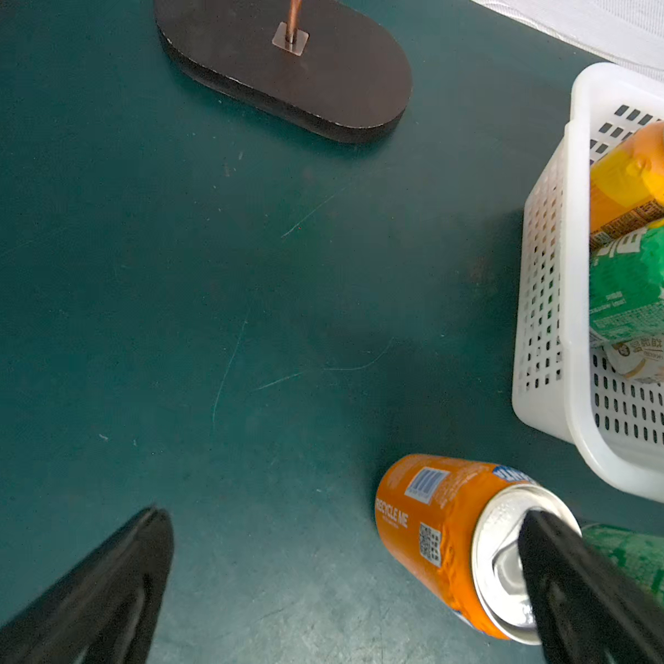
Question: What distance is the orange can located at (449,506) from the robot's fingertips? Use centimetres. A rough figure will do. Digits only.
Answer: 9

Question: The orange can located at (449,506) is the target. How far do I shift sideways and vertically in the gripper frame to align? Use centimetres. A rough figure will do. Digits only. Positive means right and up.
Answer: 5, -5

